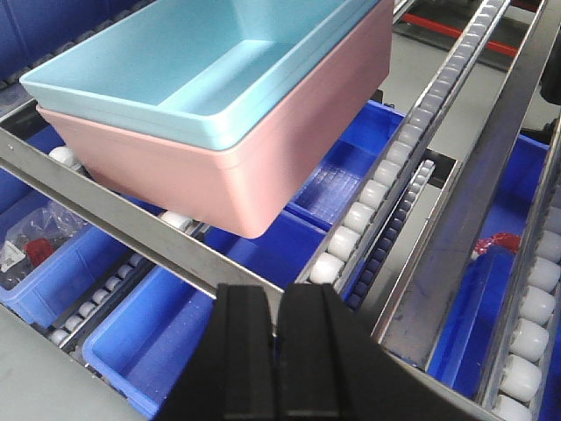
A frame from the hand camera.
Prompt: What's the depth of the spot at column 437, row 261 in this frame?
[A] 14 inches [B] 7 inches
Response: A

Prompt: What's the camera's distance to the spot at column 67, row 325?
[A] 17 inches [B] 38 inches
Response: B

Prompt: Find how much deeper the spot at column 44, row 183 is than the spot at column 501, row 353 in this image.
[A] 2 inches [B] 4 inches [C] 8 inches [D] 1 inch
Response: C

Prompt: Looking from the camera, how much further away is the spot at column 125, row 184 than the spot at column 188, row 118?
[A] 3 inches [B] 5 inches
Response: B

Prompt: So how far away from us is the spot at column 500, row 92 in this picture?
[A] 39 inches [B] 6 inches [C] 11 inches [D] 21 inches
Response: D

